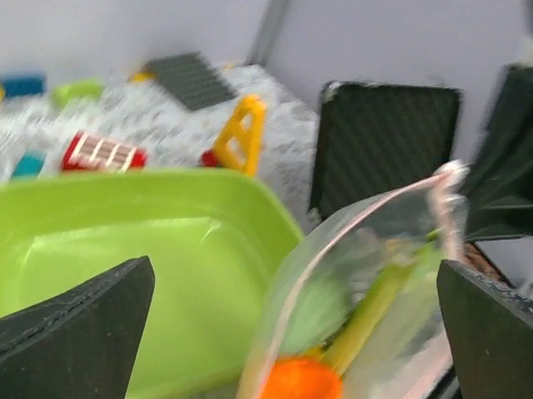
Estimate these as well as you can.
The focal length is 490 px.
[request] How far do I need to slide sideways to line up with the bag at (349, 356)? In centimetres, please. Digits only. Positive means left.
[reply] -3.4
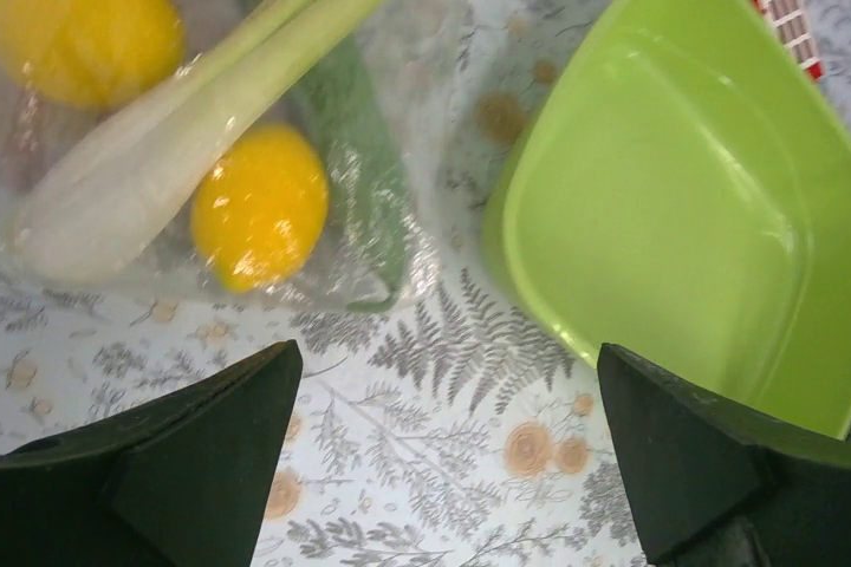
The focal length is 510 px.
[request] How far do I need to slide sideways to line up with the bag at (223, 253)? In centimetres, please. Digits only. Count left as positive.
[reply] +10.6
